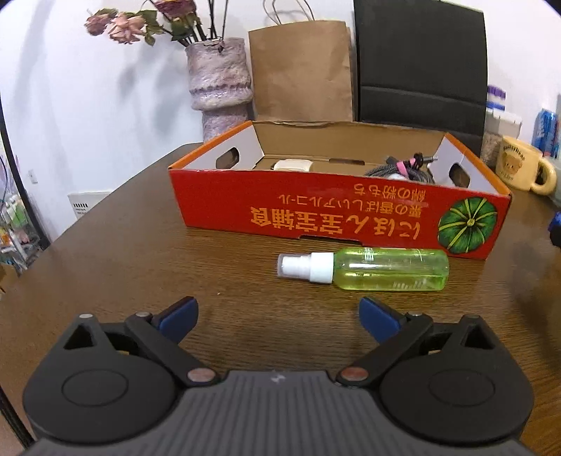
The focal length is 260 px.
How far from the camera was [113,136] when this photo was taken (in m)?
0.70

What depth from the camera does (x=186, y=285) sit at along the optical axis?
0.687ft

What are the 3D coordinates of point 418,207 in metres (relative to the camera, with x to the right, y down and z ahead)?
(0.113, -0.022, 0.191)

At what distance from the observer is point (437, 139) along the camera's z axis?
339 millimetres

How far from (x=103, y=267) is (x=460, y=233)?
1.163 feet

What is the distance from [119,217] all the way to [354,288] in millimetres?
327

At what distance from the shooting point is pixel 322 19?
0.41 meters

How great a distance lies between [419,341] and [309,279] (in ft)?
0.40

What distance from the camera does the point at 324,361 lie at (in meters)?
0.14

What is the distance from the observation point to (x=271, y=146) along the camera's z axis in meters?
0.43

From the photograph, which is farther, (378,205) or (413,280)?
(378,205)

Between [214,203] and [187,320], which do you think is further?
[214,203]

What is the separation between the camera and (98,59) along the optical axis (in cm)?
54.0

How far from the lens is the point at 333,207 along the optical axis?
0.21 metres

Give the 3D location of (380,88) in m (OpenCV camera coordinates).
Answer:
(0.180, -0.256, 0.387)

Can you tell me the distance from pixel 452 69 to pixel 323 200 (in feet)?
1.29

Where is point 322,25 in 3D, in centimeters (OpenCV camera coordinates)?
(8.3, -40.4, 38.3)

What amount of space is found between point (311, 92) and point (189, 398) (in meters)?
0.52

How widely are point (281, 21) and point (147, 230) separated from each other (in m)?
0.51

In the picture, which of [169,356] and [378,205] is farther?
[378,205]

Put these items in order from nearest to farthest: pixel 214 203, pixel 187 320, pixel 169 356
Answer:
pixel 169 356 < pixel 187 320 < pixel 214 203

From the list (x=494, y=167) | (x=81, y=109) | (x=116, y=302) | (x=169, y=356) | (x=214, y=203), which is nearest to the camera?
(x=169, y=356)

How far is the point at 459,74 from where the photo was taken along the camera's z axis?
0.32 metres
